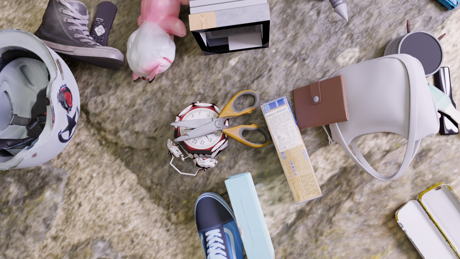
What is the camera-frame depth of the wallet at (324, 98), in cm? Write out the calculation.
Edge pixels: (294, 106), (346, 98)
True span parallel to the image plane ~ 10.3 cm
Apparent span = sqrt((346 - 294)**2 + (106 - 98)**2) = 53 px
Focal length ~ 330 px
Distance from the camera = focal length * true span / apparent span = 330 * 10.3 / 53 = 64.1 cm
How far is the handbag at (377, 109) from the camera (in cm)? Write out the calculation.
Edge pixels: (359, 63), (397, 178)
True span parallel to the image plane ~ 22.9 cm
Apparent span = sqrt((397 - 359)**2 + (178 - 63)**2) = 121 px
Distance from the camera = focal length * true span / apparent span = 330 * 22.9 / 121 = 62.5 cm
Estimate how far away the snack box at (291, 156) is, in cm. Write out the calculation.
Edge pixels: (273, 99), (309, 200)
True span parallel to the image plane ~ 21.2 cm
Apparent span = sqrt((309 - 273)**2 + (200 - 99)**2) = 107 px
Distance from the camera = focal length * true span / apparent span = 330 * 21.2 / 107 = 65.4 cm
